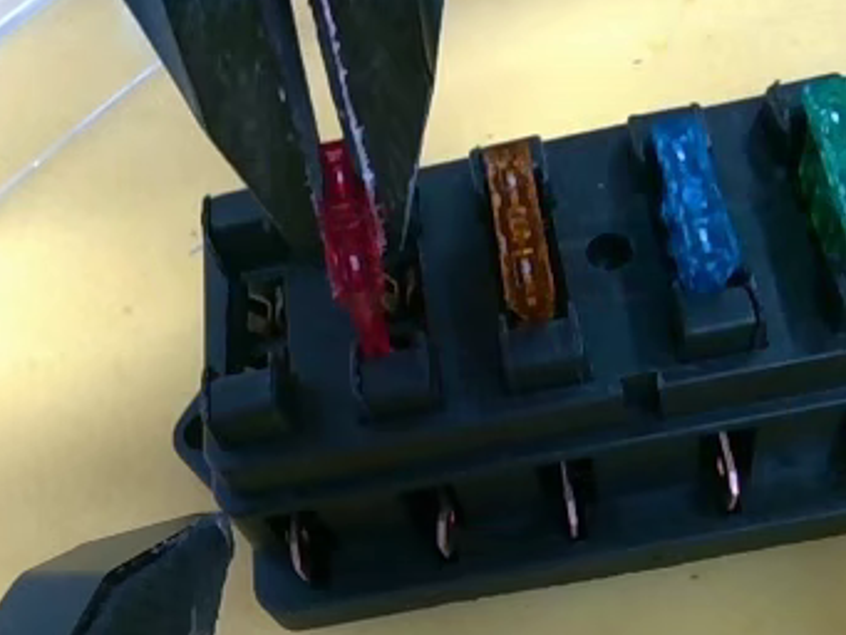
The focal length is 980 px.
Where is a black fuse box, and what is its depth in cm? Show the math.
Location: (658, 427)
Opposite edges: (591, 131), (679, 561)
Span in the image = √((679 − 591)² + (561 − 131)²) = 439 px
True span ≈ 5.3 cm
Distance from the camera = focal length × true span / span in the image = 980 × 5.3 / 439 = 11.8 cm
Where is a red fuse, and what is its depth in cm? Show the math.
Location: (351, 224)
Opposite edges: (337, 141), (370, 354)
Span in the image = √((370 − 337)² + (354 − 141)²) = 216 px
True span ≈ 2.2 cm
Distance from the camera = focal length × true span / span in the image = 980 × 2.2 / 216 = 10.0 cm
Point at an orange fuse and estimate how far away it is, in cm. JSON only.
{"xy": [509, 162], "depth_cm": 11.2}
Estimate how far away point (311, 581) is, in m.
0.117
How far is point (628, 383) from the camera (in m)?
0.108
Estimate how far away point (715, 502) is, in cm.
11.7
